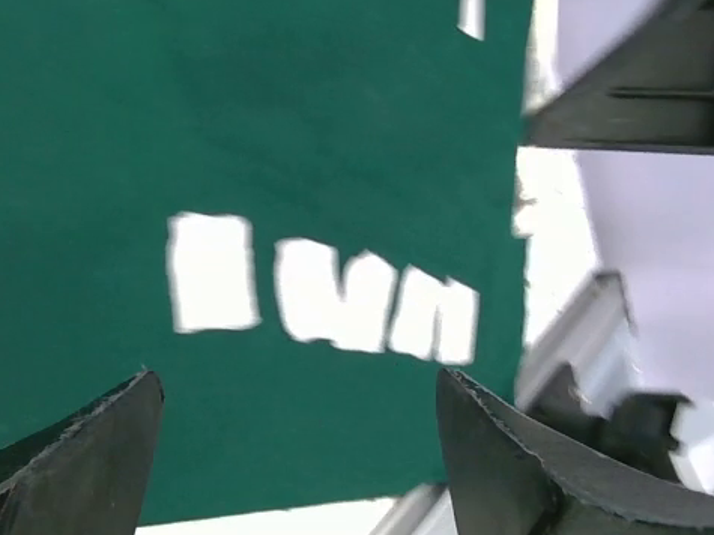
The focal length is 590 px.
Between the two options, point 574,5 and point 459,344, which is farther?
point 574,5

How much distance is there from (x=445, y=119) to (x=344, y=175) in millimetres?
143

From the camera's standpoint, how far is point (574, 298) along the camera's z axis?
2.310 ft

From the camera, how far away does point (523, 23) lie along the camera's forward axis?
63.7cm

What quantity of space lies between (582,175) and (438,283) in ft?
1.179

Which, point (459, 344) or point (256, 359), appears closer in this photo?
point (256, 359)

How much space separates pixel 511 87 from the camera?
612mm

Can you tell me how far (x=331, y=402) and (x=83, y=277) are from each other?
0.192 m

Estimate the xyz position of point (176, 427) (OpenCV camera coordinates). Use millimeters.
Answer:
(-102, 91, 325)

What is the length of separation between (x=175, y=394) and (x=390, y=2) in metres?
0.351

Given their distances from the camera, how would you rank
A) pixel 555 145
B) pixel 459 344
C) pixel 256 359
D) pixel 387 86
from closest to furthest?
1. pixel 555 145
2. pixel 256 359
3. pixel 387 86
4. pixel 459 344

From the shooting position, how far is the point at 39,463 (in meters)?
0.085

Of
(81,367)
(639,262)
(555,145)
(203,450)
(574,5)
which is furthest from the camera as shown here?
(639,262)

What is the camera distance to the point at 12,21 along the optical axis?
27.5 centimetres

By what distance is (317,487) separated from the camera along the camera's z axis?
397 mm

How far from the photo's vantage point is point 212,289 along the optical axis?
347 mm

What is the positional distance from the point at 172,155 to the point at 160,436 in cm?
15.9

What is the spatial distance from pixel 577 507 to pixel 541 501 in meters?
0.011

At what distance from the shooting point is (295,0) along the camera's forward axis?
406 millimetres

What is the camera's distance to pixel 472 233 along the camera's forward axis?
54.6 cm

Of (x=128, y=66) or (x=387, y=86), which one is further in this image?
(x=387, y=86)

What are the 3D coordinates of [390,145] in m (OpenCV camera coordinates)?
(0.026, -0.097, 0.470)

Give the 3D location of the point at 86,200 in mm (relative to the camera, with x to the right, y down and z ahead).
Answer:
(-140, -34, 296)
